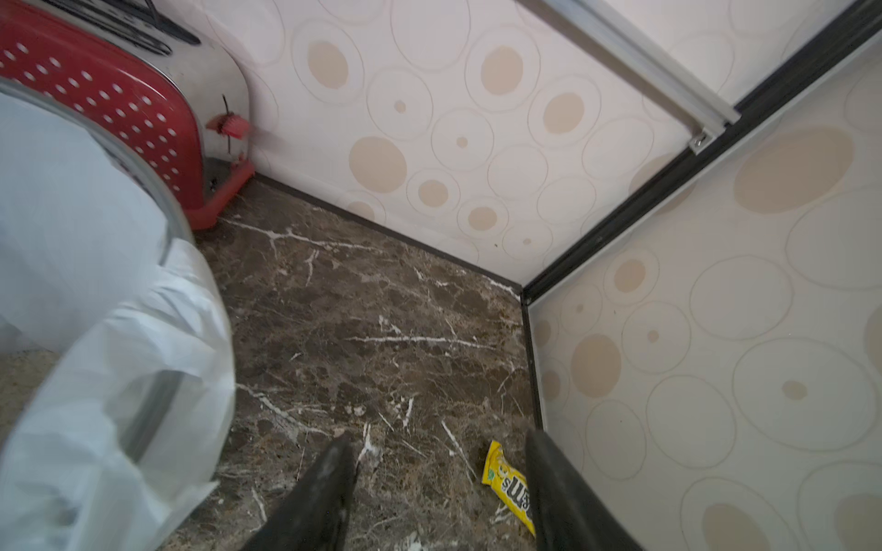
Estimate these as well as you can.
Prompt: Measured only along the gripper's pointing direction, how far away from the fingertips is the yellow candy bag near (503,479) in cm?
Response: 20.4cm

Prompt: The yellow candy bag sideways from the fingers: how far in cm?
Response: 8.7cm to the right

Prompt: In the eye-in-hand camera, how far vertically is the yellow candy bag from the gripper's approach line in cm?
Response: 34.3cm down

